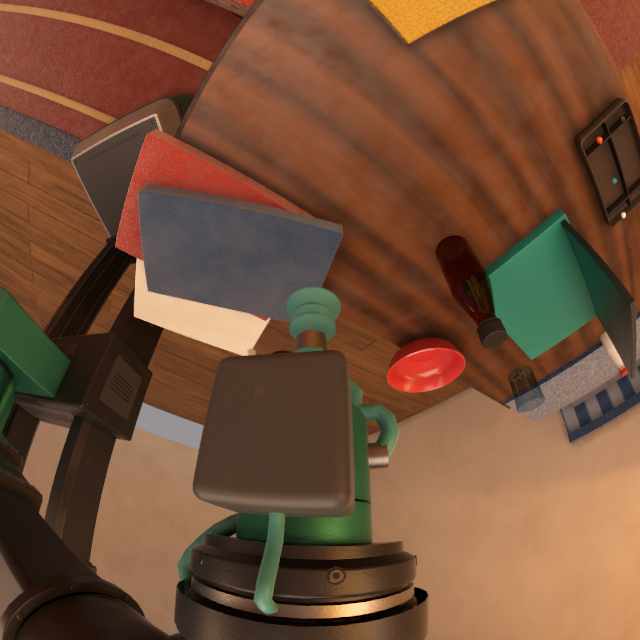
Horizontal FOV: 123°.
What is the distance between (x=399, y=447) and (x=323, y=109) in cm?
277.5

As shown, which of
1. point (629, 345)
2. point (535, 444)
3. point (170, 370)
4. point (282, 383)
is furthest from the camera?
point (170, 370)

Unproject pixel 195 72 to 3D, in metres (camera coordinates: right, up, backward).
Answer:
(-0.420, 0.835, -0.696)

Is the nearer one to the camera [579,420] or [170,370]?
[579,420]

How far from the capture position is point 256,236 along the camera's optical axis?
0.318 meters

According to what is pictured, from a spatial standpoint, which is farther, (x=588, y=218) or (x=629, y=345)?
(x=588, y=218)

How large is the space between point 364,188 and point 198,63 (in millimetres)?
901

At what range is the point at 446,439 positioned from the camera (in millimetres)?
2163

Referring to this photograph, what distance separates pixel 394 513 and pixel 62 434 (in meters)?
3.858

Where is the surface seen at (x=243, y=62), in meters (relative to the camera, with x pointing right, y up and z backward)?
(-0.076, 0.257, -0.212)

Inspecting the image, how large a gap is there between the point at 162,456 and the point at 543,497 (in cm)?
407.4

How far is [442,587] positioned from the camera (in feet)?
4.725

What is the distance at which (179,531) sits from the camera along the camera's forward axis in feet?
9.141

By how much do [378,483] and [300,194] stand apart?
111.51 inches

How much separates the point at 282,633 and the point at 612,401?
2143 millimetres

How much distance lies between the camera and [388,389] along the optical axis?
219.3 centimetres

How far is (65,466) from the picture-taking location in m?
0.341

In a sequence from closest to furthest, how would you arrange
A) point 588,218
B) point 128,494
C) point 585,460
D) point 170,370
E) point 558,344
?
point 588,218 < point 558,344 < point 585,460 < point 170,370 < point 128,494

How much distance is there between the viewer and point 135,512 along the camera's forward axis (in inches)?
102.18

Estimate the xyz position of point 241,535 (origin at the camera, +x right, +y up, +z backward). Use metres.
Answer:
(-0.021, -0.057, -0.062)

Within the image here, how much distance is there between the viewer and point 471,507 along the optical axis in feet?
5.490

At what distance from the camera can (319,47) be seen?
20.2 cm

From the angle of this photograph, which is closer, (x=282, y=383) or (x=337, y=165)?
(x=282, y=383)
